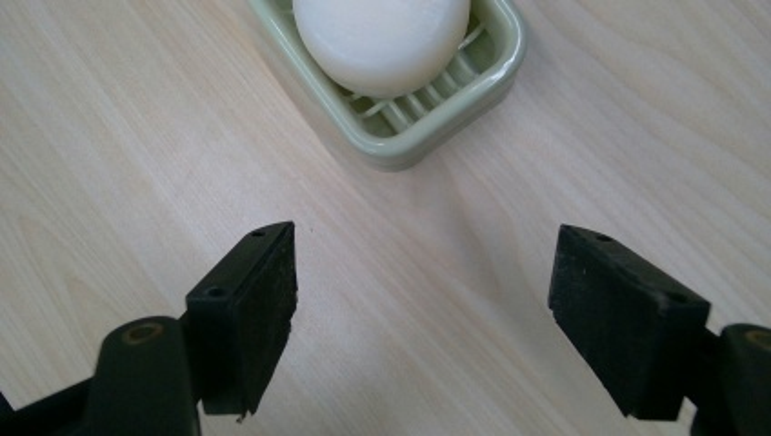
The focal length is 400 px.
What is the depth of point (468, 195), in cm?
18.5
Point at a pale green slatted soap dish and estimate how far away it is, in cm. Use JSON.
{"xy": [459, 95], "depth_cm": 15.7}
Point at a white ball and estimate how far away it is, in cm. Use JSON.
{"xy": [380, 42], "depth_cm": 14.0}
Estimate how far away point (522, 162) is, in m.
0.182
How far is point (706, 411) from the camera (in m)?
0.064
